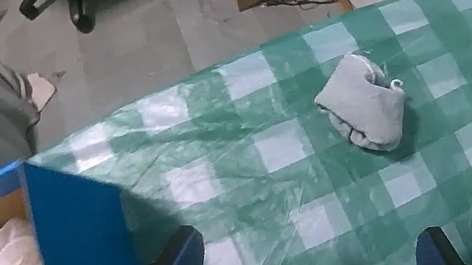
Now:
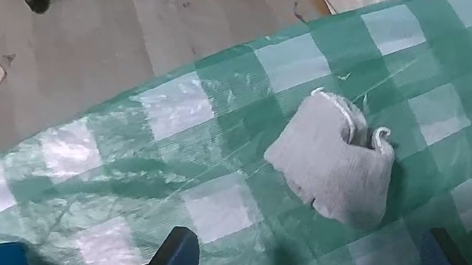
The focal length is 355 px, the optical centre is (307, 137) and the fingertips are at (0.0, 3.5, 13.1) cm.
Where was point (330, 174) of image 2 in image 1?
[360, 105]
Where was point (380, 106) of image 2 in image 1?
[396, 72]
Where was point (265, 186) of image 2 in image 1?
[315, 128]
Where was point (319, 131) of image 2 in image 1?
[351, 77]
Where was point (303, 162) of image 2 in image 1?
[341, 98]
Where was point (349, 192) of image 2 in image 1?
[374, 119]
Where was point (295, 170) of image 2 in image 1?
[336, 105]
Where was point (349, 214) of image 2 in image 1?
[376, 139]
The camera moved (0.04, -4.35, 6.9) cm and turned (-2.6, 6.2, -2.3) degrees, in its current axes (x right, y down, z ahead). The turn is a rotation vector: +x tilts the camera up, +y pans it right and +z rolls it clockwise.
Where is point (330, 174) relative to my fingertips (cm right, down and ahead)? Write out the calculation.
Match in image 1: (360, 105)
Lens distortion: small
Corrected for the turn = (360, 105) rotated by (2.6, -6.2, 2.3) degrees = (323, 90)
Disparity in y = 90 - 174 = -84 px
Pixels from centre = 90 - 137 = -47 px
Depth = (focal length · move down - pixels from centre · move ahead) / disparity = (355 · (-4.35) - (-47) · 6.9) / (-84) = (-1544.25 - (-324.3)) / (-84) = -1219.95 / (-84) = 14.5 cm
Right of the camera = (x - centre x) · depth / focal length = (330 - 307) · 14.5 / 355 = 0.9 cm
Down from the camera = (y - centre y) · depth / focal length = (174 - 137) · 14.5 / 355 = 1.5 cm
From the fingertips = (right, down, depth) - fingertips = (0.9, 1.5, 14.5) - (0.0, 3.5, 13.1) = (0.9, -2.0, 1.4) cm
Is that point where the fingertips would close? no
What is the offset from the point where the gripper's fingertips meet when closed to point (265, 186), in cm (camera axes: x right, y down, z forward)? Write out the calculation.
Match in image 1: (315, 128)
Lens distortion: small
Corrected for the turn = (315, 128) rotated by (2.6, -6.2, 2.3) degrees = (277, 111)
Disparity in y = 111 - 186 = -75 px
Pixels from centre = 111 - 137 = -26 px
Depth = (focal length · move down - pixels from centre · move ahead) / disparity = (355 · (-4.35) - (-26) · 6.9) / (-75) = (-1544.25 - (-179.4)) / (-75) = -1364.85 / (-75) = 18.2 cm
Right of the camera = (x - centre x) · depth / focal length = (265 - 307) · 18.2 / 355 = -2.2 cm
Down from the camera = (y - centre y) · depth / focal length = (186 - 137) · 18.2 / 355 = 2.5 cm
From the fingertips = (right, down, depth) - fingertips = (-2.2, 2.5, 18.2) - (0.0, 3.5, 13.1) = (-2.2, -1.0, 5.1) cm
Is that point where the fingertips would close? no
